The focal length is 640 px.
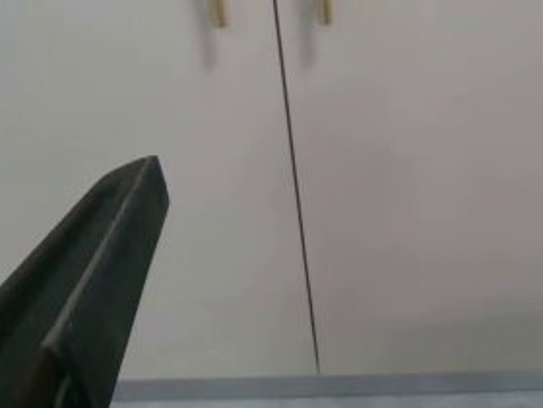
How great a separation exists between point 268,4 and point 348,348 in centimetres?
40.6

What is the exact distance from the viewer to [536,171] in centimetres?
55.7

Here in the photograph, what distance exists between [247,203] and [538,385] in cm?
47.3

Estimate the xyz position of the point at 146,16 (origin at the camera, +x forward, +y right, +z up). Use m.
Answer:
(0.511, -0.095, 0.147)

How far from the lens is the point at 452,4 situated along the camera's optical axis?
47.6 centimetres

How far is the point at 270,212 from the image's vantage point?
0.616 metres

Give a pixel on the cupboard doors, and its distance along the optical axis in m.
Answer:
(262, 136), 0.567 m

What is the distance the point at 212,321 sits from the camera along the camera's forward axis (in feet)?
2.346

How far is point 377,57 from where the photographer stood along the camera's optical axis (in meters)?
0.509

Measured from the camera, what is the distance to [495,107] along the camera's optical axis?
0.524 m

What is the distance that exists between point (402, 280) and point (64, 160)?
34.8 cm

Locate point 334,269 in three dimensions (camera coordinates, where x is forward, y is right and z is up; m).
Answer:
(0.652, 0.068, -0.067)

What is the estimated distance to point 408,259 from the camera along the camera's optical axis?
0.636 metres

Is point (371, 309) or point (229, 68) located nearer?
point (229, 68)

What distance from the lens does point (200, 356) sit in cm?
75.3

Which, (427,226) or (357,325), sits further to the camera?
(357,325)

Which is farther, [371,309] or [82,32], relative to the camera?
[371,309]

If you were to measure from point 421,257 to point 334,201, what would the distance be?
4.47 inches
